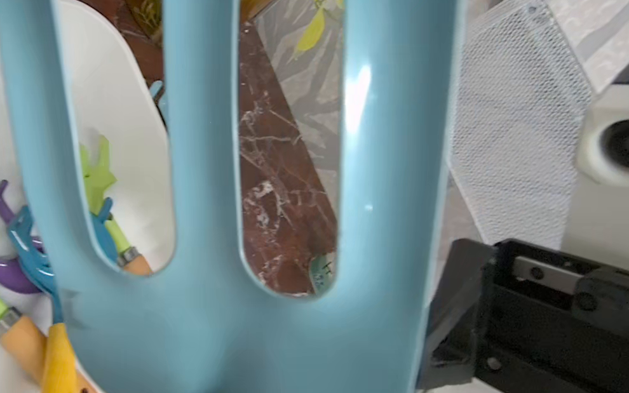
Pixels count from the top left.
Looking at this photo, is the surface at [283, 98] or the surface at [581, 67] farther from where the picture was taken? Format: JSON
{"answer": "surface at [283, 98]"}
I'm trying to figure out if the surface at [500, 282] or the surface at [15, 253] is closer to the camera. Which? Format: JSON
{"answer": "surface at [500, 282]"}
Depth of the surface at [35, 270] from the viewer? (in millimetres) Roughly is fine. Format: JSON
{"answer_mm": 270}
